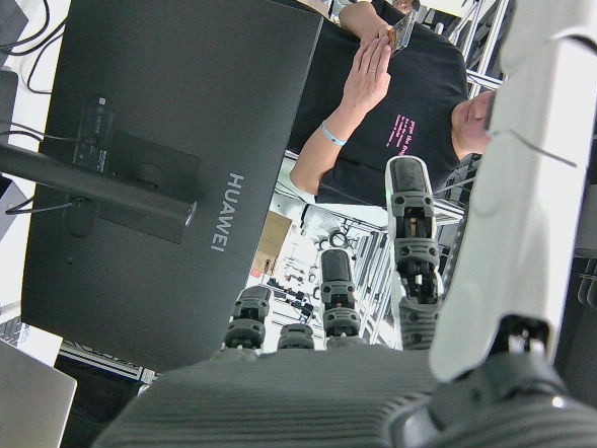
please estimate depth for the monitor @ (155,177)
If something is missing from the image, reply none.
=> about 618 millimeters
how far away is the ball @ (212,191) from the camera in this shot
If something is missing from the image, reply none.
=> none
